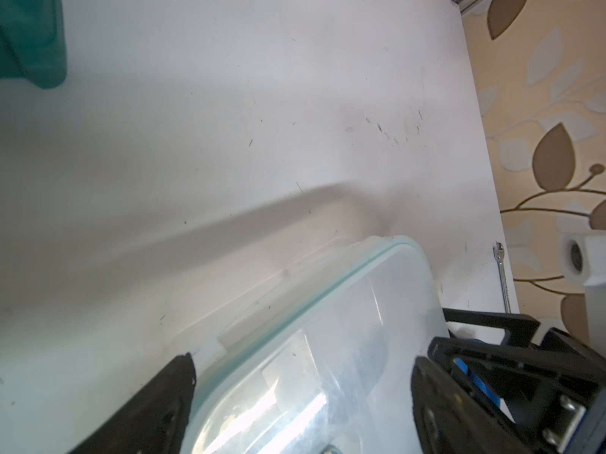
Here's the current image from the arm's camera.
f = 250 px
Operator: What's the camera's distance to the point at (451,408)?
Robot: It's about 0.070 m away.
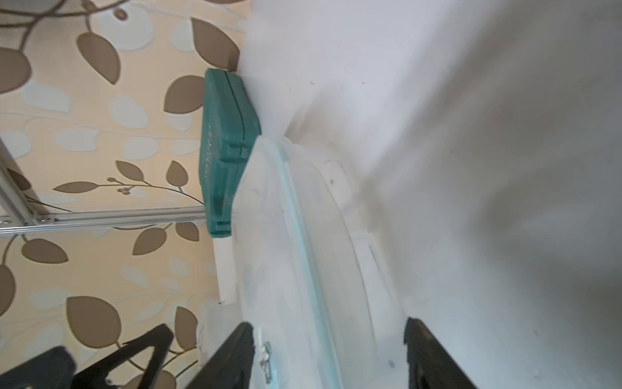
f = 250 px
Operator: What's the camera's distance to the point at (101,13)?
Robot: It's about 0.393 m away.
